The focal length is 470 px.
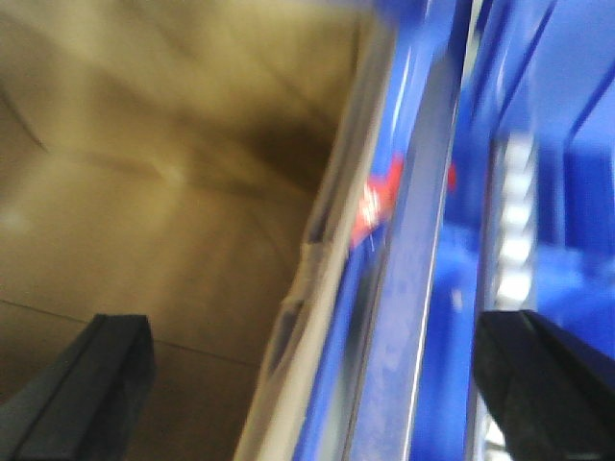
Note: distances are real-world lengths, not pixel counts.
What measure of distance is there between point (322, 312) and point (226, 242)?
0.794 ft

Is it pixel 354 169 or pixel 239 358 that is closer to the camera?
pixel 354 169

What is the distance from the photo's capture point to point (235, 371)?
0.328 m

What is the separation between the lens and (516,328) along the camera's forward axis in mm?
101

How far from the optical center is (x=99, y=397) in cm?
8.4

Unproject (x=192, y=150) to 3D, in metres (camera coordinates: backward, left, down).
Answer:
(-0.396, 0.095, -0.054)

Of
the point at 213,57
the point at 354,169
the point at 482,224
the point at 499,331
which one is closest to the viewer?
the point at 499,331

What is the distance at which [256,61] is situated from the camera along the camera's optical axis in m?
0.309

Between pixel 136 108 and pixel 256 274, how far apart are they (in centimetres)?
15.8

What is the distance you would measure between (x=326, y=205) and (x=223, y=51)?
0.574 ft

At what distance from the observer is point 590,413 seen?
77 mm

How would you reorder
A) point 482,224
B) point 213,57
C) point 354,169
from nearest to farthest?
1. point 354,169
2. point 213,57
3. point 482,224

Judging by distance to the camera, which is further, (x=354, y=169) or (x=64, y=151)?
(x=64, y=151)

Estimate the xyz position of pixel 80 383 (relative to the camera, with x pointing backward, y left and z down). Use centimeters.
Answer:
(-8.7, 4.1, 3.1)

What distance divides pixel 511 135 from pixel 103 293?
39.4cm

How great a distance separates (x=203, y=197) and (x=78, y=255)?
0.108m

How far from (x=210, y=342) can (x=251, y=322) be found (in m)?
0.032

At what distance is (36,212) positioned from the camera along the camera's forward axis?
39.6 centimetres

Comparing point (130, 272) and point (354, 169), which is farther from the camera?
point (130, 272)

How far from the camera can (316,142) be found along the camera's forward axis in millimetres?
367

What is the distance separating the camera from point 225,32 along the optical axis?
0.291 metres

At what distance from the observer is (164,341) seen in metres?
0.338

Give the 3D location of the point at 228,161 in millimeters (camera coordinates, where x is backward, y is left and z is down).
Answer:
(-398, 66, -45)
